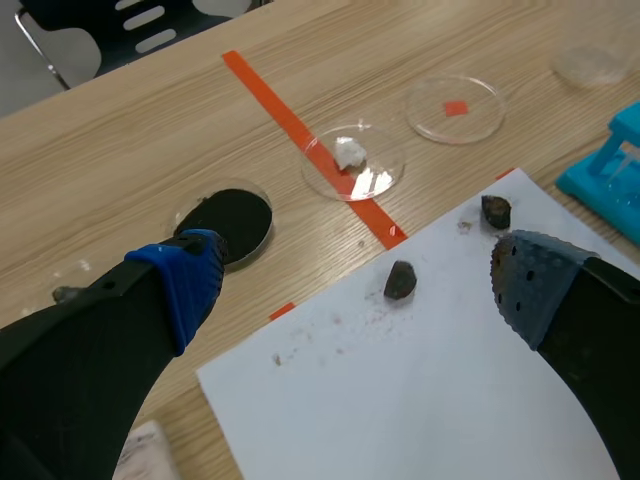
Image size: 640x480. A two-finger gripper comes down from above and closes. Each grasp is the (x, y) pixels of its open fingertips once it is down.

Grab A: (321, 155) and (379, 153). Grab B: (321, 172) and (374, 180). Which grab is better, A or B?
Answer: A

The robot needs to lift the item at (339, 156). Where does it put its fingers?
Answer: [[322, 159], [377, 155]]

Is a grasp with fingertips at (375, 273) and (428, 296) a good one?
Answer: Yes

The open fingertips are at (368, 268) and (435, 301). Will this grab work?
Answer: Yes

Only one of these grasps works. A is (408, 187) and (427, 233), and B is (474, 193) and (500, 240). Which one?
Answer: B

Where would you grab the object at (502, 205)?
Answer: [[473, 239], [503, 193]]

